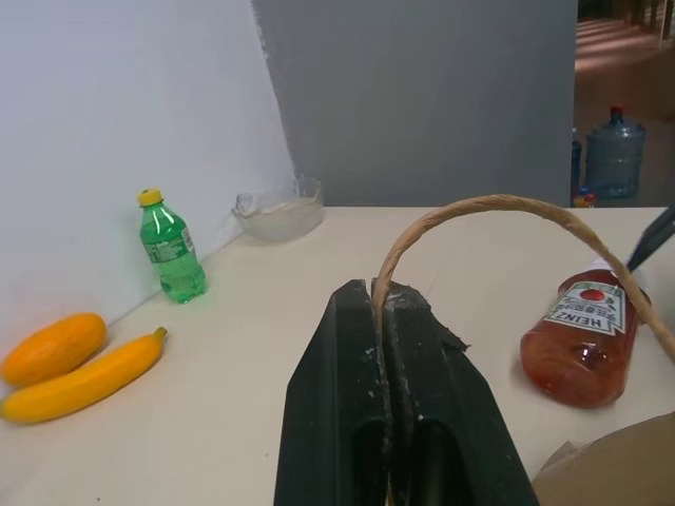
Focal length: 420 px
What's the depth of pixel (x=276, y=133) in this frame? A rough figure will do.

85 cm

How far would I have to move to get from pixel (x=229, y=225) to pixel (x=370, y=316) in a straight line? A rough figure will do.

71 cm

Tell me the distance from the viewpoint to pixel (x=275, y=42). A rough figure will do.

78 cm

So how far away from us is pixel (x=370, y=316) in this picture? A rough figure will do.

8 cm

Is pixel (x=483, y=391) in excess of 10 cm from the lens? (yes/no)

No

